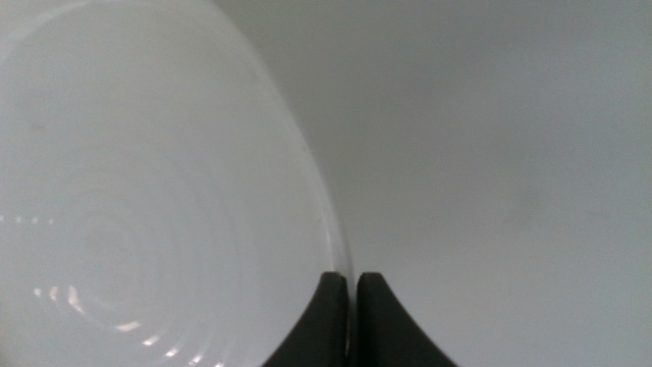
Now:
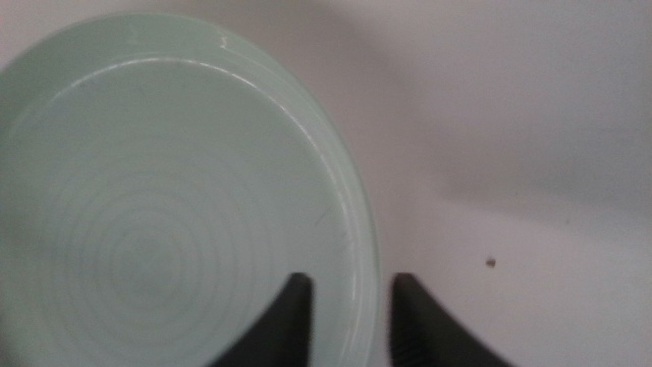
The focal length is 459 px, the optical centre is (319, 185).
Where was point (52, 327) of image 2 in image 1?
out of view
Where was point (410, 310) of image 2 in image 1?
on the gripper
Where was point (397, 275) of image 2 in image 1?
on the gripper
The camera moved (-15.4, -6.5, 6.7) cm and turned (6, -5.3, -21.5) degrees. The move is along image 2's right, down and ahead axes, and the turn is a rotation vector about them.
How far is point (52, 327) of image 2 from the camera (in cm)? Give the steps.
Match in image 1: out of view, so can't triangulate
Estimated depth ≈ 18.2 cm
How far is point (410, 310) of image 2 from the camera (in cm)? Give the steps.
Match in image 1: it moves with the camera, so can't triangulate
Estimated depth ≈ 9.5 cm
